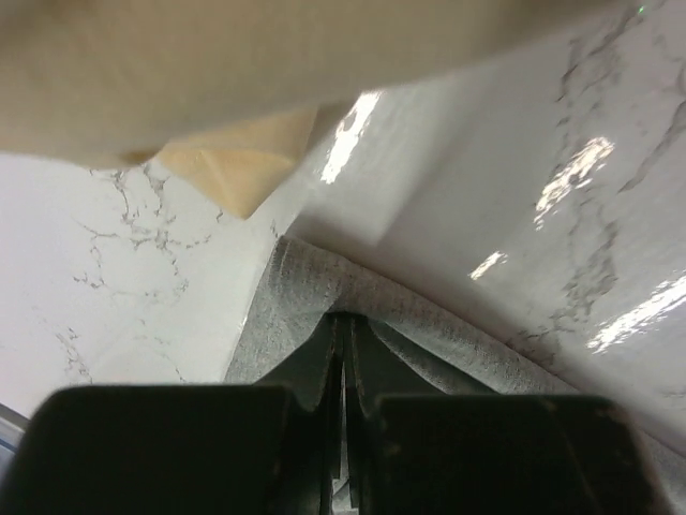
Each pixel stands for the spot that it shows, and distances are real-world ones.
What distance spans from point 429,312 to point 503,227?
3.7cm

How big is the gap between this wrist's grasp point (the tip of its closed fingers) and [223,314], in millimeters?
61

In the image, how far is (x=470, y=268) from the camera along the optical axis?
127 mm

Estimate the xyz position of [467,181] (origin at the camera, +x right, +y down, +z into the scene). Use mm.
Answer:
(31, -21, 111)

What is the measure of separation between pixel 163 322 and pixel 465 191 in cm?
15.5

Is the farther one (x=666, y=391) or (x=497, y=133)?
(x=666, y=391)

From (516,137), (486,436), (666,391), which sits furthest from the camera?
(666,391)

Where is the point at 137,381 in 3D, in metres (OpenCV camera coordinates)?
(-0.125, 0.072, 0.246)

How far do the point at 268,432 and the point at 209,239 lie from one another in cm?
13.2

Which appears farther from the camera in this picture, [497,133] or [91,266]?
[91,266]

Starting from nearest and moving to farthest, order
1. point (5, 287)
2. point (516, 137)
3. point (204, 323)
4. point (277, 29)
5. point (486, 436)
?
point (486, 436)
point (277, 29)
point (516, 137)
point (204, 323)
point (5, 287)

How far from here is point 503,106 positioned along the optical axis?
0.322ft

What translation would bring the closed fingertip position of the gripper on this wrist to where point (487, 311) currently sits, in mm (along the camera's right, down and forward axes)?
(46, -2, -15)

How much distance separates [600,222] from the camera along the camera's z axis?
0.107m

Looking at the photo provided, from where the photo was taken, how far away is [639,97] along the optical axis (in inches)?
3.49

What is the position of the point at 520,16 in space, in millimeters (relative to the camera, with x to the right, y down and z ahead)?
(35, -50, 85)

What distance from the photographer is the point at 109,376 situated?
0.254m

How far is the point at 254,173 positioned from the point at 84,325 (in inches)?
7.15

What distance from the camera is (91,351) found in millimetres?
241

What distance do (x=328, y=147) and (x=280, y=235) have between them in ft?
0.126

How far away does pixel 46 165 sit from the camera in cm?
15.9

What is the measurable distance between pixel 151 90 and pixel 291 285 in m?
0.077

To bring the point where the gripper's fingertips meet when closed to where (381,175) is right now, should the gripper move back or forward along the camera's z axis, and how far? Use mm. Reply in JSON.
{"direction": "back", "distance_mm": 31}

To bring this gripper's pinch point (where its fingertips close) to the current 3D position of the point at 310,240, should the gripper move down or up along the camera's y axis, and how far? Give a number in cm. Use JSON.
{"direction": "up", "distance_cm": 2.5}

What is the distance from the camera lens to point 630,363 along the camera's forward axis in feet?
0.423

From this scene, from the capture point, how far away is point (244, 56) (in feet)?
0.270

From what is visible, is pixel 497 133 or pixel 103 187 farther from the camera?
pixel 103 187
